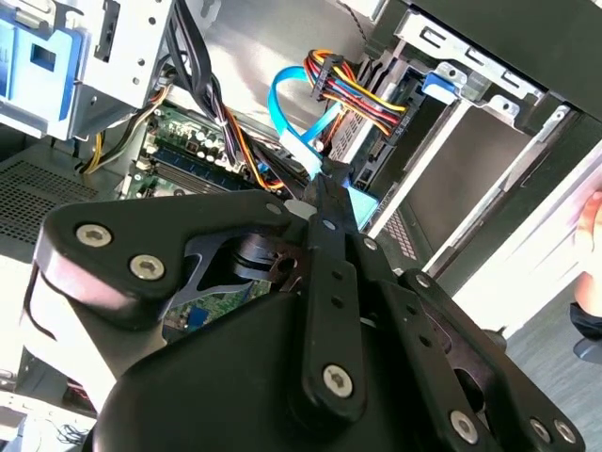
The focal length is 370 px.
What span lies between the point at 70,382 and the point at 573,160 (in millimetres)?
413

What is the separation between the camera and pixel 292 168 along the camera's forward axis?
0.316 m

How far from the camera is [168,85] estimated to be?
0.313 metres

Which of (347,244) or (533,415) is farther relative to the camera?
(347,244)

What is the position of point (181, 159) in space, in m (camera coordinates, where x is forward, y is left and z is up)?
(0.348, 0.111, 0.060)

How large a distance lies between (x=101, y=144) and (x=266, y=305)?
0.320 metres

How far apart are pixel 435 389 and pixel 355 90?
0.158 meters

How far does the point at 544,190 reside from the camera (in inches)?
7.98

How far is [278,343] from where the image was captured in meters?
0.075

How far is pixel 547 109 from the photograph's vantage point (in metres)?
0.186

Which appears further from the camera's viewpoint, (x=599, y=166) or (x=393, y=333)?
(x=599, y=166)

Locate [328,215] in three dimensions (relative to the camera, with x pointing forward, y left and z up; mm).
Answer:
(132, -10, 3)

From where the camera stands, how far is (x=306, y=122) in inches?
14.16

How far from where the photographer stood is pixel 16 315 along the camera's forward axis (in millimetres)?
281

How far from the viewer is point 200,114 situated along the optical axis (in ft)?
1.154

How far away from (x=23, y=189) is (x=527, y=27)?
36.8 centimetres

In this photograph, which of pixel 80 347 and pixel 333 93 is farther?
pixel 333 93
